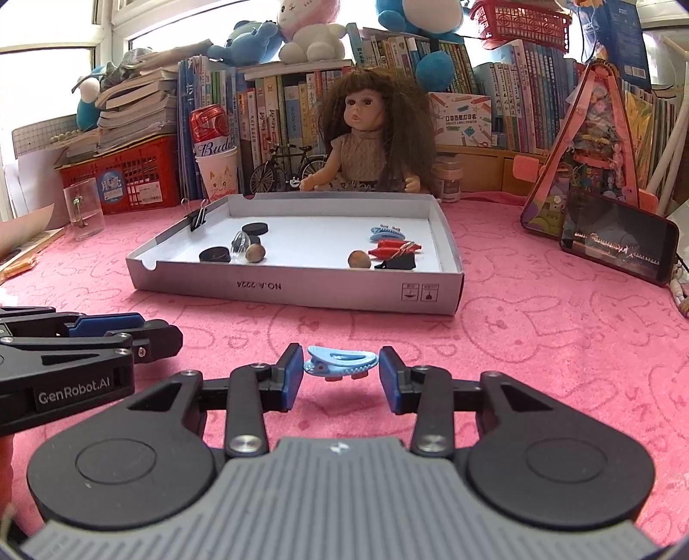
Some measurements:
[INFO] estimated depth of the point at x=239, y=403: 7.2 centimetres
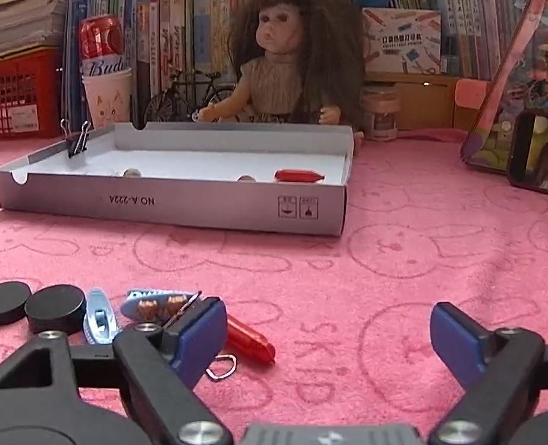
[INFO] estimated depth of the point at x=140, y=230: 30.5 centimetres
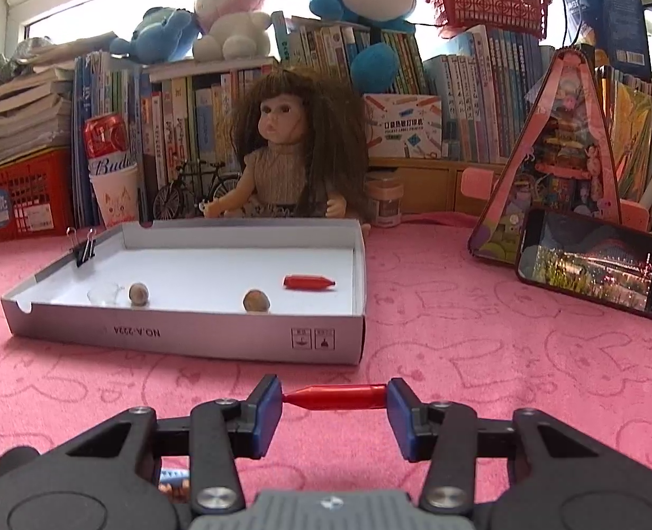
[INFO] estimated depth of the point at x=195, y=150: 60.1 centimetres
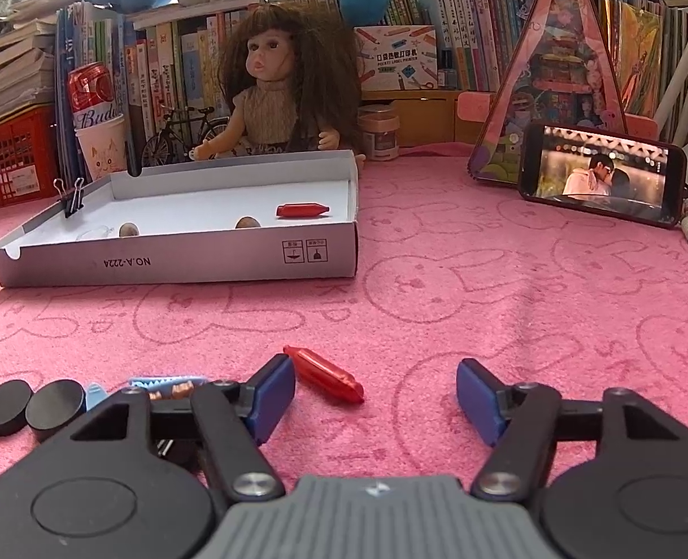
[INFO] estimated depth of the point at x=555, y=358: 17.8 centimetres
